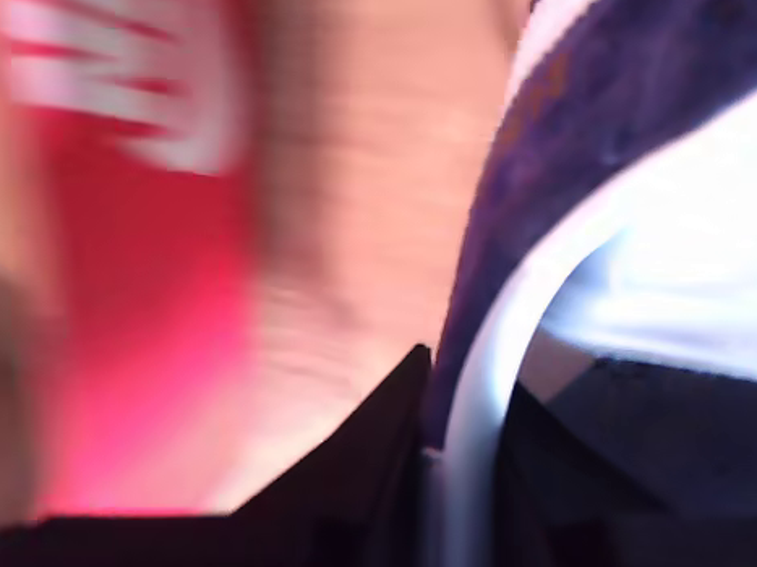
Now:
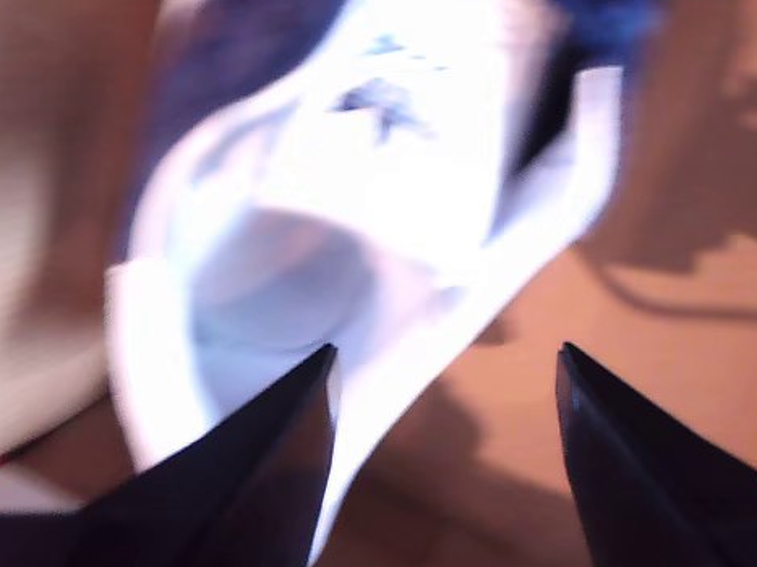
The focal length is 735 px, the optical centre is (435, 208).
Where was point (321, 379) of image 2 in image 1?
on the gripper
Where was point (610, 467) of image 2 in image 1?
on the gripper
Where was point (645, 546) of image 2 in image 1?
on the gripper
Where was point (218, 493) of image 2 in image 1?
on the gripper
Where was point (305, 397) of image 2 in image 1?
on the gripper
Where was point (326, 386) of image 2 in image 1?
on the gripper
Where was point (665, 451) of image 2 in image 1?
on the gripper
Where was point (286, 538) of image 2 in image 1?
on the gripper
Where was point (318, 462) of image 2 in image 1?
on the gripper
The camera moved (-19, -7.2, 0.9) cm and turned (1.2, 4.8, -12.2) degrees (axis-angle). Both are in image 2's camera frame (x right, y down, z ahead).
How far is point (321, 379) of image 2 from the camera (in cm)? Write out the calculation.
Same point in image 1: it moves with the camera, so can't triangulate
Depth ≈ 11.4 cm
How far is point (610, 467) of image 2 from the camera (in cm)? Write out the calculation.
Same point in image 1: it moves with the camera, so can't triangulate
Depth ≈ 10.2 cm
